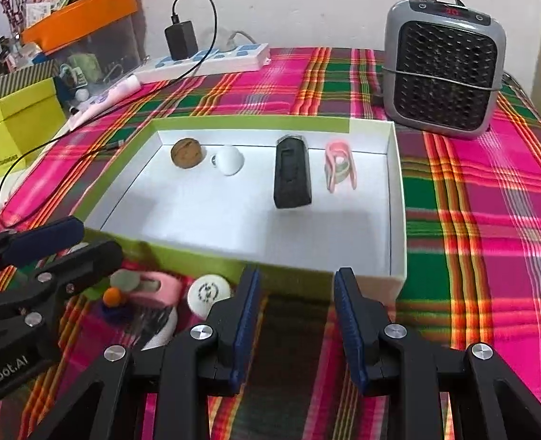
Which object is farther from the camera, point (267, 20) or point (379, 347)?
point (267, 20)

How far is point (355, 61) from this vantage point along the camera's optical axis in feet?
1.320

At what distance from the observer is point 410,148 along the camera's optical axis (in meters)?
0.242

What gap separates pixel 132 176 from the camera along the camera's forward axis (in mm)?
261

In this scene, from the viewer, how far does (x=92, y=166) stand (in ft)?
1.000

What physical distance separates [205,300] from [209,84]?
1.147 feet

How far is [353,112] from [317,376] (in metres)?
0.254

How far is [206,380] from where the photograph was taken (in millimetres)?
69

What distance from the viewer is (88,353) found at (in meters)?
0.159

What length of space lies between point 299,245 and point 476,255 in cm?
12.5

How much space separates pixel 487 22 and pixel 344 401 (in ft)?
0.971

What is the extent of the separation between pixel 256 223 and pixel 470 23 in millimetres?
244

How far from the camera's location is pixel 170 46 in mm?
423

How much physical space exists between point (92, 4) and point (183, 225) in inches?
19.95

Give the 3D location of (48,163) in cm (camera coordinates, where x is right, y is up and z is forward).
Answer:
(-33.6, 7.6, 33.9)

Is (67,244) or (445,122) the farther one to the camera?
(445,122)

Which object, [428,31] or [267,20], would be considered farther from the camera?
[267,20]

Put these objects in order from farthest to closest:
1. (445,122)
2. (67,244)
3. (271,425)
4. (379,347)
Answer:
(445,122), (67,244), (271,425), (379,347)

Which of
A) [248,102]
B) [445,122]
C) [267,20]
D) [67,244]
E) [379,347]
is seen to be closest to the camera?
[379,347]

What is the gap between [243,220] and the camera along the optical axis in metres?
0.214

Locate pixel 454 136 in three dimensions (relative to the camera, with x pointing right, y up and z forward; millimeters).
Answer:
(182, 82, 242)

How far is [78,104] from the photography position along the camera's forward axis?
48.7cm

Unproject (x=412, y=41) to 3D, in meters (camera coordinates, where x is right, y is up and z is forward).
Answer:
(0.119, 0.152, 0.194)
